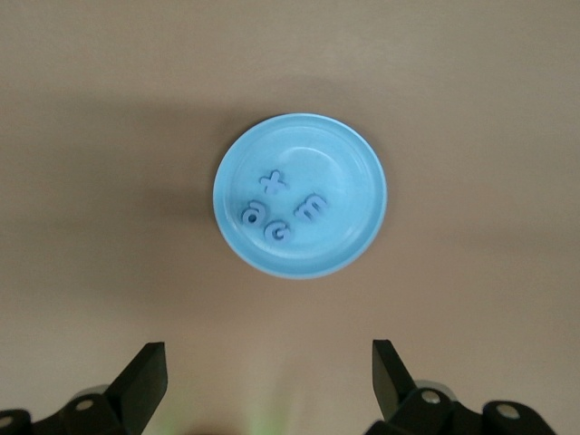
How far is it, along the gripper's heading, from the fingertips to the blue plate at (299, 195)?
Around 10.1 inches.
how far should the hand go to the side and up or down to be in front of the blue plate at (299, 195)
0.9 inches right, then 2.3 inches up.
